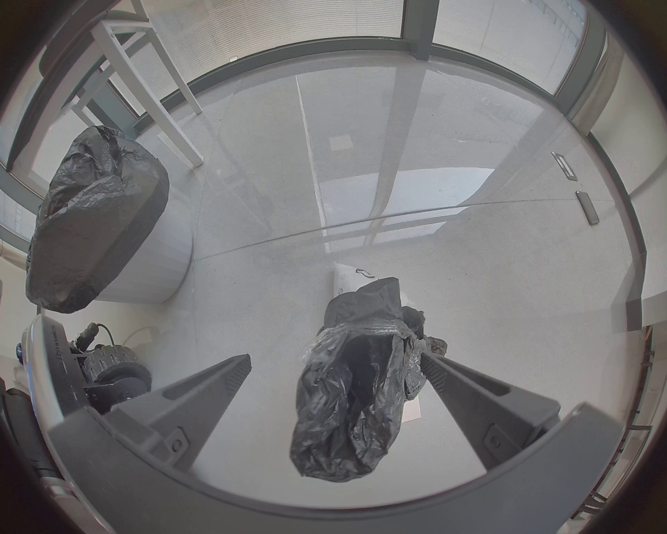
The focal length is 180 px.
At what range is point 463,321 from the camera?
20.9 centimetres

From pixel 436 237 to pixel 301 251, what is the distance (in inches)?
7.93

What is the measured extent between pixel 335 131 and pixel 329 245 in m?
0.261

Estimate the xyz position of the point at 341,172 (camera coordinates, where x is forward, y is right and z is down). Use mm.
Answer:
(288, 14, -164)

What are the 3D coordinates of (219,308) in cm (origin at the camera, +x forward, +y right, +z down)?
(24.3, -17.3, 6.2)

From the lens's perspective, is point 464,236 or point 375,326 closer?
point 375,326

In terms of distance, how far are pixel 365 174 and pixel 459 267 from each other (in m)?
0.211

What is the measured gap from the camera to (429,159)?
0.933 feet

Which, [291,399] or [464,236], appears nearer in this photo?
[291,399]

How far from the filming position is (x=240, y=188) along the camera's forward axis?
302 millimetres

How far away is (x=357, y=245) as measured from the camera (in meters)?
0.250

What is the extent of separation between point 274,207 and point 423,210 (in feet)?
0.787

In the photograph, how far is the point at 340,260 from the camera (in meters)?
0.247

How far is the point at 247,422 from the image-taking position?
196 millimetres

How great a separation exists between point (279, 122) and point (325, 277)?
1.300 ft

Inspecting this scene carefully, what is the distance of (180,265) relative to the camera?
0.246 m

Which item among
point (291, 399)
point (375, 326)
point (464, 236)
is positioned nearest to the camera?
point (375, 326)

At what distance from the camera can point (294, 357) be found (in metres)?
0.218

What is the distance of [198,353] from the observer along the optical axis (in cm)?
22.7

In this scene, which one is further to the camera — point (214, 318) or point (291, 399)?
point (214, 318)

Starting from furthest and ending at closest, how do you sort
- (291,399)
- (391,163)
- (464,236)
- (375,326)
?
(391,163)
(464,236)
(291,399)
(375,326)

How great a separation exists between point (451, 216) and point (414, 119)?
271mm

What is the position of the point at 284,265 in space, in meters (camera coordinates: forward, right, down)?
(0.252, -0.069, -0.003)
